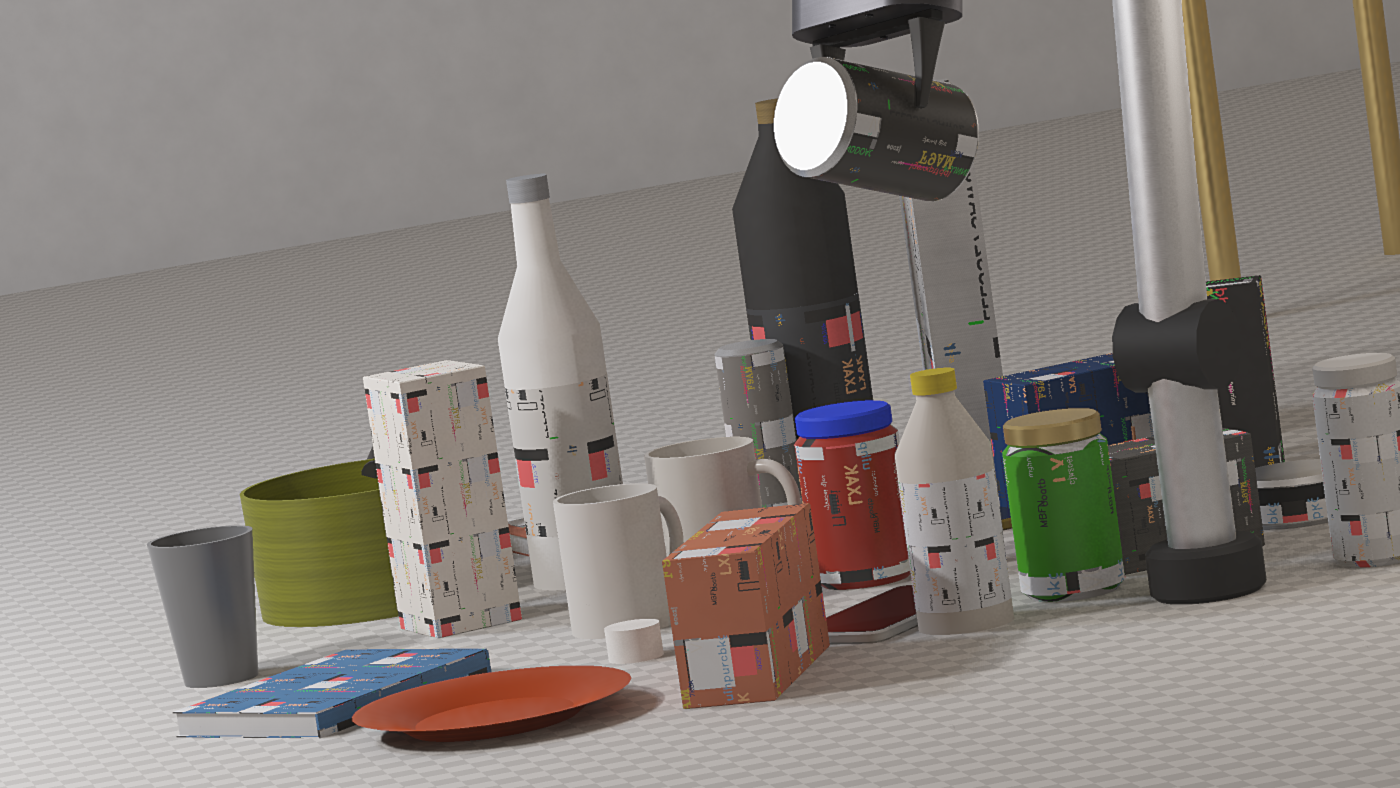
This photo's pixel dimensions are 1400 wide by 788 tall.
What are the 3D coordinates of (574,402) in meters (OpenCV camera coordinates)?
(-0.091, 0.006, 4.188)

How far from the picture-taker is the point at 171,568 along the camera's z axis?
3997mm

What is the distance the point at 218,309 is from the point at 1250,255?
1336 mm

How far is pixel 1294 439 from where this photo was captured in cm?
441.9

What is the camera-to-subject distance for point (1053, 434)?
3.858 m

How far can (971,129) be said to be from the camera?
3.528 meters

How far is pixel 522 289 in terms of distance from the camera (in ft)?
13.763

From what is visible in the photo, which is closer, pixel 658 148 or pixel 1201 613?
pixel 1201 613

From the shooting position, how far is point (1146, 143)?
3.782 metres

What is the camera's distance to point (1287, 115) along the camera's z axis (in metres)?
6.810

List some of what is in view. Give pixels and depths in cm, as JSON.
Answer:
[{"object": "bottle", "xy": [552, 381], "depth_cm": 418.4}, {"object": "mug", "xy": [615, 555], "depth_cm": 397.4}]

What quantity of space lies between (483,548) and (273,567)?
0.665 ft

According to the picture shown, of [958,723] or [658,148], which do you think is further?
[658,148]

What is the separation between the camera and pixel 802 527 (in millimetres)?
3794

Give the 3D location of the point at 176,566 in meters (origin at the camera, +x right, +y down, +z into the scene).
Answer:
(-0.364, 0.120, 3.994)

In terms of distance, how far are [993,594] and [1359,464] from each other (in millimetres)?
259

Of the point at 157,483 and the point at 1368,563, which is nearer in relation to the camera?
the point at 1368,563

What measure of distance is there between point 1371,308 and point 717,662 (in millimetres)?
1536
